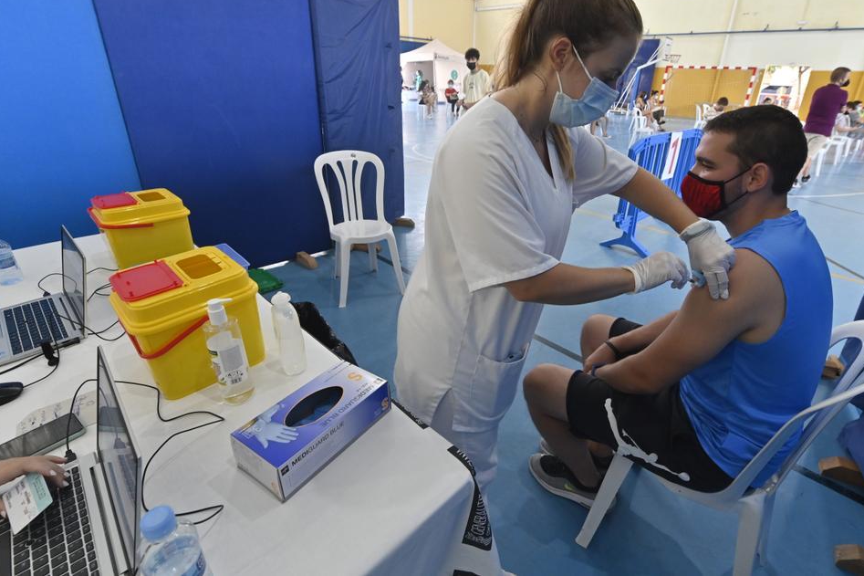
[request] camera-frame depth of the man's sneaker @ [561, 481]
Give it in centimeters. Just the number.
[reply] 136.6
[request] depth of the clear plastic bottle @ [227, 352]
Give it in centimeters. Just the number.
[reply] 84.8
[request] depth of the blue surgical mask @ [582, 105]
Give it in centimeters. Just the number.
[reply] 88.8
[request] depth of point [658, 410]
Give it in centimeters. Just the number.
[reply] 108.5
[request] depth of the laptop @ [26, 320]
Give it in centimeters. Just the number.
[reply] 111.1
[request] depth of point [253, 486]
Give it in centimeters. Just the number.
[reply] 75.0
